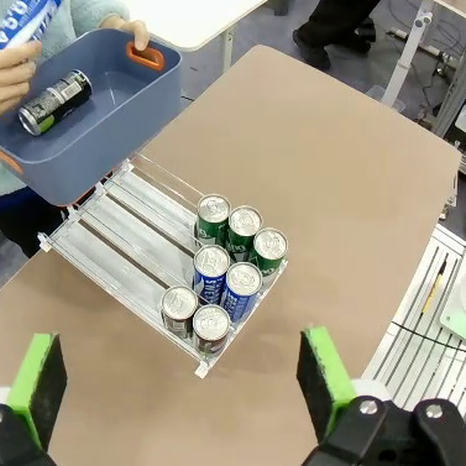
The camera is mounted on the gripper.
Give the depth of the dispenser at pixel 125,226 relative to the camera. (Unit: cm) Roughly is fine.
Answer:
82 cm
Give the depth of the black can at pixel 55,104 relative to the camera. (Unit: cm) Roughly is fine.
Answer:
64 cm
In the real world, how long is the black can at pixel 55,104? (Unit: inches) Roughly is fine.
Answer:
5 in
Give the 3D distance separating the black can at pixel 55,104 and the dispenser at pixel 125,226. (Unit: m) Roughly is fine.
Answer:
0.28 m
